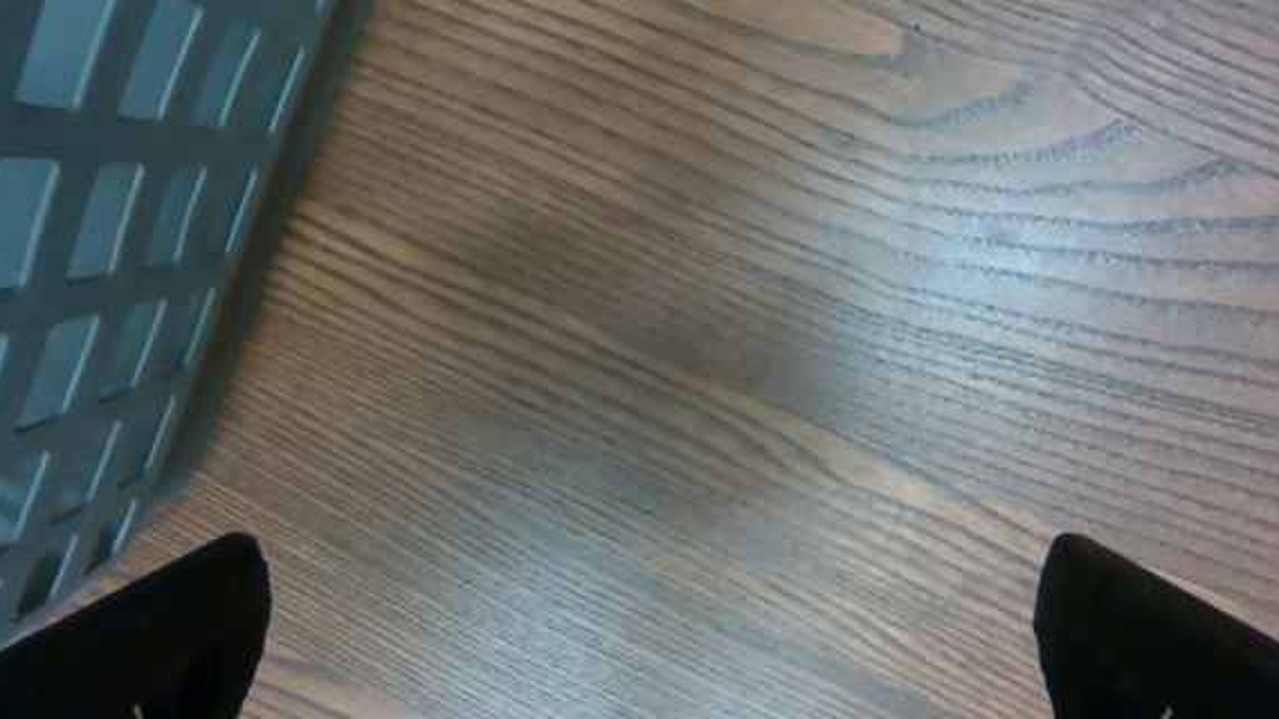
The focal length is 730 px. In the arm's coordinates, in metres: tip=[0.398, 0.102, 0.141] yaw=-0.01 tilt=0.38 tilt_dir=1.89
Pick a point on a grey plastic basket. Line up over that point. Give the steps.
Grey plastic basket: pixel (140, 32)
Going straight down, the gripper lands at: (696, 376)
Gap right in the image ≈ -0.106 m
Gap up in the image ≈ 0.084 m
Image right, in the arm's axes = (cos(yaw), sin(yaw)) = (cos(-0.01), sin(-0.01)) = (1.000, -0.010)
Image up, in the arm's axes = (-sin(yaw), cos(yaw)) = (0.010, 1.000)
Move = gap right * image right + gap up * image up = -0.106 * (1.000, -0.010) + 0.084 * (0.010, 1.000) = (-0.105, 0.085) m
New position = tip + move = (0.398, 0.102) + (-0.105, 0.085) = (0.293, 0.187) m
Length of the move = sqrt((-0.105)^2 + 0.085^2) = 0.135 m
Already lined up (within 0.02 m)? 0.135 >= 0.02, so no
